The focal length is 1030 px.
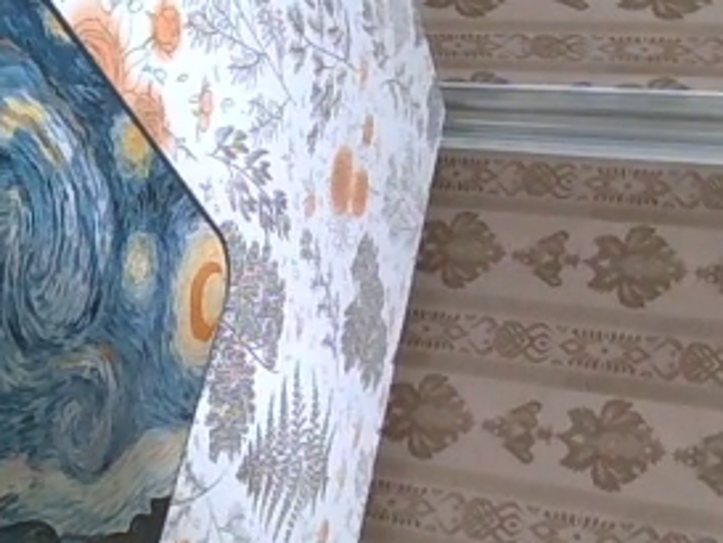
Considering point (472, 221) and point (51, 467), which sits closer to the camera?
point (51, 467)

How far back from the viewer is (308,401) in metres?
0.584

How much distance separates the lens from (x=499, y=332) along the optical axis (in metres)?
0.826

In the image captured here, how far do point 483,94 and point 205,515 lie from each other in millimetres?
512

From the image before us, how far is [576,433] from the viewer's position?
30.85 inches

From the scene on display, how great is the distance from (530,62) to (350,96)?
281 millimetres

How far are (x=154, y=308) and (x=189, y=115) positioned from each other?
19.2 centimetres

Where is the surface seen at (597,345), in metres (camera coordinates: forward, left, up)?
(0.806, -0.175, -0.057)

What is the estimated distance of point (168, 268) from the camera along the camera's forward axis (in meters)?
0.225

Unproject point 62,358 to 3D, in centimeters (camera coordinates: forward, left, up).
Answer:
(18.6, 5.6, -1.6)

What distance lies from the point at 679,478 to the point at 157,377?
0.608m

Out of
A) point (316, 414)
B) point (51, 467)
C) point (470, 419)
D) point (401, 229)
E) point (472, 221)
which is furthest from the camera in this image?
point (472, 221)

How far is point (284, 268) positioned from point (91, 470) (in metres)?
0.322

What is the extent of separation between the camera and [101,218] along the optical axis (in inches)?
7.65

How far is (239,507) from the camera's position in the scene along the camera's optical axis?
49.7 centimetres

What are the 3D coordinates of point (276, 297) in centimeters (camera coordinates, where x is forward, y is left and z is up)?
(51.7, 4.3, -1.4)

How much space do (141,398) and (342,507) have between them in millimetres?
479

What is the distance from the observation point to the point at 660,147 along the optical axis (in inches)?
33.38

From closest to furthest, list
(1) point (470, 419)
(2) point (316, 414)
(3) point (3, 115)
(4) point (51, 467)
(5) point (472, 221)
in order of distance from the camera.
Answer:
1. (3) point (3, 115)
2. (4) point (51, 467)
3. (2) point (316, 414)
4. (1) point (470, 419)
5. (5) point (472, 221)

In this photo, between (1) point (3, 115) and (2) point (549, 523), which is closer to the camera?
(1) point (3, 115)

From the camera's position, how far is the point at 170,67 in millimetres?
380

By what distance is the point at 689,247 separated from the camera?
2.698 feet

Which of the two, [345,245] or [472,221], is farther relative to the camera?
[472,221]
